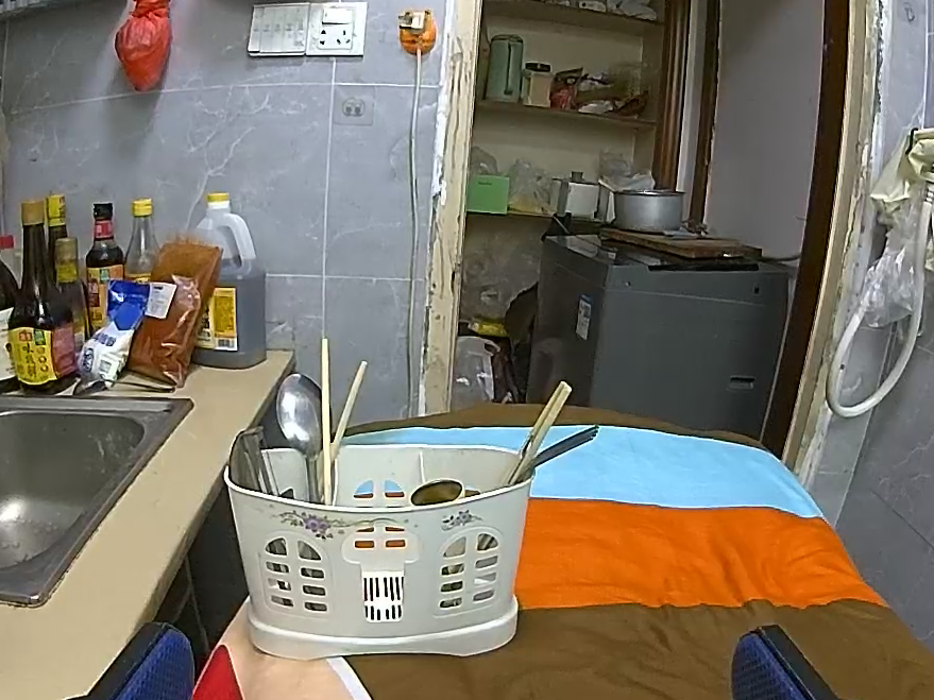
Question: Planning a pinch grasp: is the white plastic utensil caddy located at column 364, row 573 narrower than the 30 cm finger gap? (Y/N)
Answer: Y

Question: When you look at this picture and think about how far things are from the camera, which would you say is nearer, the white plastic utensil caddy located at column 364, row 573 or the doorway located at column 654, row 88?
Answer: the white plastic utensil caddy

